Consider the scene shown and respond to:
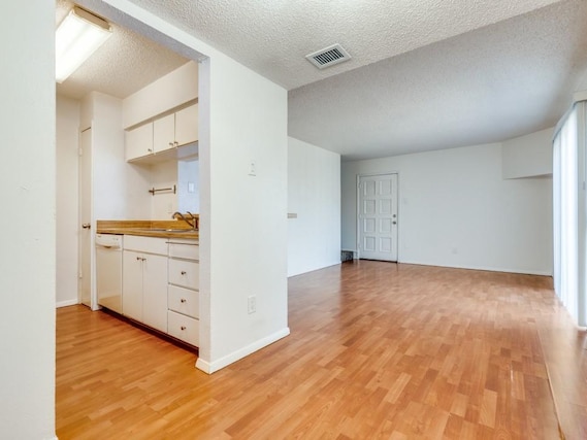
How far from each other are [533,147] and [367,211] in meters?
3.21

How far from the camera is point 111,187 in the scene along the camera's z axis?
3.37 metres

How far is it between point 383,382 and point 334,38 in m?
2.14

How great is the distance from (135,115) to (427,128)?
3.98 m

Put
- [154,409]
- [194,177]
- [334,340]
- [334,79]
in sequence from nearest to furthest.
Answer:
[154,409] → [334,340] → [334,79] → [194,177]

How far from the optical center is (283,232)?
2577mm

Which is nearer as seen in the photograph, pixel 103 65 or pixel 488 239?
pixel 103 65

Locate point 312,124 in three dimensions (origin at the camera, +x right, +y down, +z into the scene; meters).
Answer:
(0.27, -1.41, 4.44)

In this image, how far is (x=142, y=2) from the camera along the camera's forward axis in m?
1.55

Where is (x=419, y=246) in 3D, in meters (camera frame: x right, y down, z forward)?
(2.65, 0.57, 6.40)

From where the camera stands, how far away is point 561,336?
2.56m

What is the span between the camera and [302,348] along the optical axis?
232 centimetres

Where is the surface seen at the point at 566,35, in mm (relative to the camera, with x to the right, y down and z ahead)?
(1968, -1330, 2200)

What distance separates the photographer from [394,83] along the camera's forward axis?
119 inches

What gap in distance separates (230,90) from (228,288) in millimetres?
1380

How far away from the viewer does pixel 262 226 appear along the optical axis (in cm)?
236

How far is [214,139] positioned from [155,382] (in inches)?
61.4

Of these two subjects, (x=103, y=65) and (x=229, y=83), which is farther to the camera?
(x=103, y=65)

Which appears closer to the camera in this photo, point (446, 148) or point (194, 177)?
point (194, 177)

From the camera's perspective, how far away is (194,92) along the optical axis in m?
2.57

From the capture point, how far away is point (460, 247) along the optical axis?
19.4 feet

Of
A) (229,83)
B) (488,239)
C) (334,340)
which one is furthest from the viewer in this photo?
(488,239)

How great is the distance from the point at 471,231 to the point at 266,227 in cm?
497
